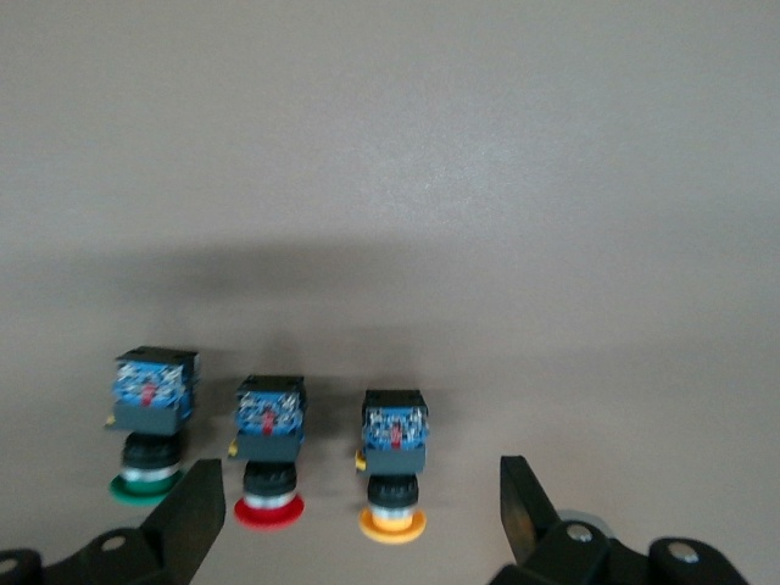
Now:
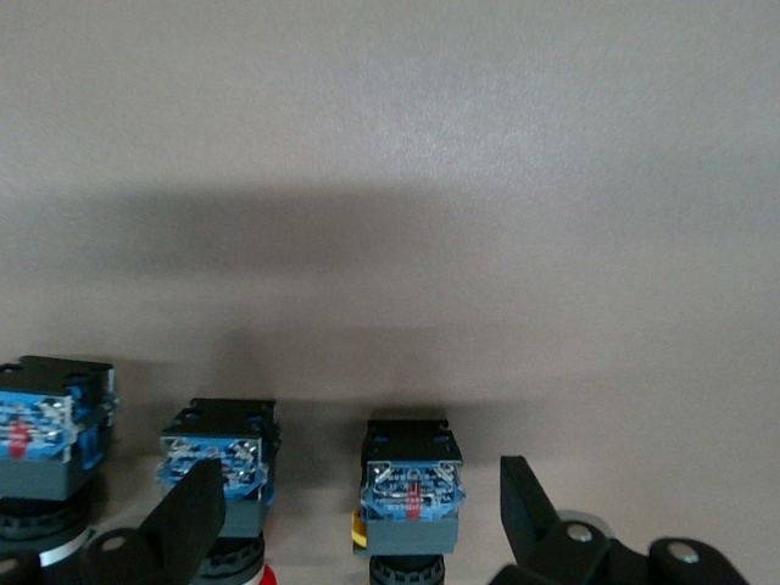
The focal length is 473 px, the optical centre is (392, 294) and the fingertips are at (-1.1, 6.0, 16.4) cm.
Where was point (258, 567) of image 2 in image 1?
[293, 486]
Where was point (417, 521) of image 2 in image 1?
[398, 450]
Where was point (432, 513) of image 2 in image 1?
[408, 445]
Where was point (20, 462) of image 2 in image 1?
[147, 409]
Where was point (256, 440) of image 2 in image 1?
[296, 395]
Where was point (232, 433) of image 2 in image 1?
[280, 390]
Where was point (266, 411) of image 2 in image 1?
[299, 382]
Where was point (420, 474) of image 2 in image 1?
[400, 418]
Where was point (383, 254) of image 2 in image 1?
[381, 279]
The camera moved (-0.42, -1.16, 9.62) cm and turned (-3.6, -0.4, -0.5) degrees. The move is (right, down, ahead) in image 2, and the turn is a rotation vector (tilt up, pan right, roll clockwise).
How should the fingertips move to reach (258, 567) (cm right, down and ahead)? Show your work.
Same point in image 1: (293, 486)
Lens distortion: small
Without the rotation = (293, 486) rotated by (3.6, 0.4, 0.5) degrees = (297, 451)
Parallax in y = 451 − 567 = -116 px
Pixels from centre = 451 − 294 = 157 px
Depth = (focal length × move down − pixels from centre × move ahead) ÷ parallax = (473 × (-1.16) − 157 × 9.62) ÷ (-116) = (-548.68 − 1510.34) ÷ (-116) = -2059.02 ÷ (-116) = 17.8 cm
Right of the camera = (x − centre x) × depth ÷ focal length = (258 − 392) × 17.8 ÷ 473 = -5.0 cm
Down from the camera = (y − centre y) × depth ÷ focal length = (567 − 294) × 17.8 ÷ 473 = 10.3 cm
Offset = (right, down, depth) − fingertips = (-5.0, 10.3, 17.8) − (-1.1, 6.0, 16.4) = (-3.9, 4.3, 1.4) cm
Between the fingers? no
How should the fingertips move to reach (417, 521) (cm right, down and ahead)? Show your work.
Same point in image 1: (398, 450)
Lens distortion: small
Without the rotation = (398, 450) rotated by (3.6, 0.4, 0.5) degrees = (400, 418)
Parallax in y = 418 − 521 = -103 px
Pixels from centre = 418 − 294 = 124 px
Depth = (focal length × move down − pixels from centre × move ahead) ÷ parallax = (473 × (-1.16) − 124 × 9.62) ÷ (-103) = (-548.68 − 1192.88) ÷ (-103) = -1741.56 ÷ (-103) = 16.9 cm
Right of the camera = (x − centre x) × depth ÷ focal length = (417 − 392) × 16.9 ÷ 473 = 0.9 cm
Down from the camera = (y − centre y) × depth ÷ focal length = (521 − 294) × 16.9 ÷ 473 = 8.1 cm
Offset = (right, down, depth) − fingertips = (0.9, 8.1, 16.9) − (-1.1, 6.0, 16.4) = (2.0, 2.1, 0.5) cm
Between the fingers? no
